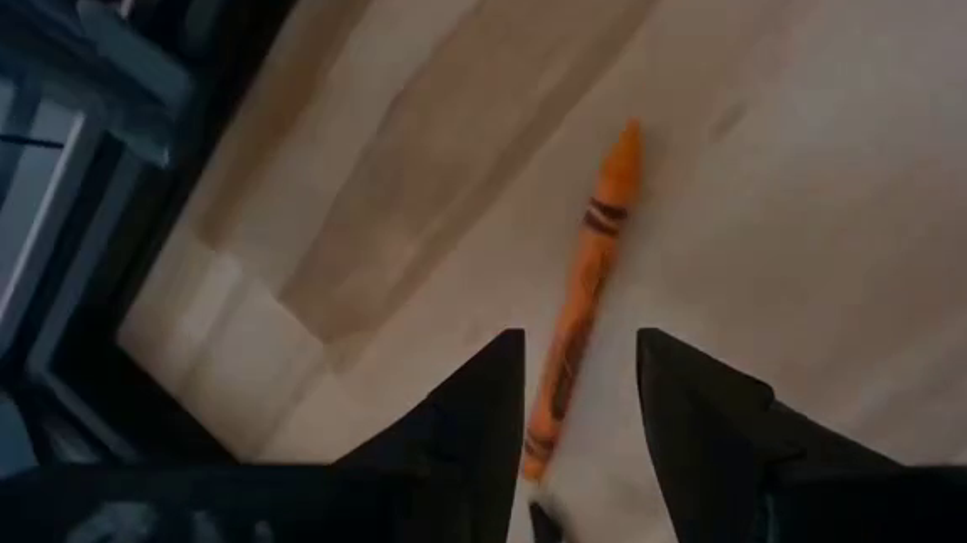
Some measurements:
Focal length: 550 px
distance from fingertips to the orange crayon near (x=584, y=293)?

1.9 cm.

